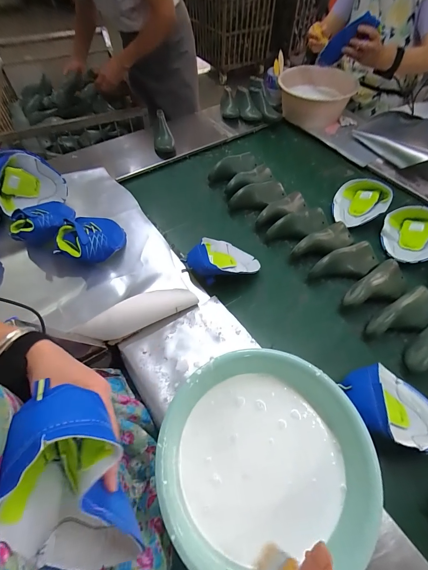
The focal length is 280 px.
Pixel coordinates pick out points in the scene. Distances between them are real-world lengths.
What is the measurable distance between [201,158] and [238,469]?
3.197 ft

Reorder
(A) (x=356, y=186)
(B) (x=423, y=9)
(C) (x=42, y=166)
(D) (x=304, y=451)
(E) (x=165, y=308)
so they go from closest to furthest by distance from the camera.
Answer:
(D) (x=304, y=451) < (E) (x=165, y=308) < (C) (x=42, y=166) < (A) (x=356, y=186) < (B) (x=423, y=9)

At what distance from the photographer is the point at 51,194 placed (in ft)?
2.675

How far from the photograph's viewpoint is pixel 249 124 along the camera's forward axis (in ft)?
3.822

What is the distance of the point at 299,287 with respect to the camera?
704 millimetres

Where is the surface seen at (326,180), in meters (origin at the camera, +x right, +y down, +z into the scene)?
(0.408, -0.381, 1.015)

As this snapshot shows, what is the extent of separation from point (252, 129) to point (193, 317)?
0.915 meters

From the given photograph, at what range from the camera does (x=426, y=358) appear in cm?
56.6

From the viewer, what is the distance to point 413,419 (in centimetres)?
53.7

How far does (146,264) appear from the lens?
729 mm

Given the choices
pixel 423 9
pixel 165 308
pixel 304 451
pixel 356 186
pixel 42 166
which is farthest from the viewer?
pixel 423 9

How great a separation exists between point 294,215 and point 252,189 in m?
0.171

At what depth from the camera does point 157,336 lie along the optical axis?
24.18 inches

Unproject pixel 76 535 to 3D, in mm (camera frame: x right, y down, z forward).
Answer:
(-138, 251, 280)

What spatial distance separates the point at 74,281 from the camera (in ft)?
2.231

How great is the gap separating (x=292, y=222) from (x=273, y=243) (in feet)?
0.257

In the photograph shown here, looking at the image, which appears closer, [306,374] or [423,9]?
[306,374]

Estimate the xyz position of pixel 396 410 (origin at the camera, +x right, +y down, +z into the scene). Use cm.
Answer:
(35.0, 24.2, 53.7)

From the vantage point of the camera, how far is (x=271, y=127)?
46.73 inches

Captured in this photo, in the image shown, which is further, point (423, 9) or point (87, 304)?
point (423, 9)

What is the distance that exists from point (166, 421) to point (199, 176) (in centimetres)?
80.1

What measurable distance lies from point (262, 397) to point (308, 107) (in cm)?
120.9

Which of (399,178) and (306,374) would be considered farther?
(399,178)
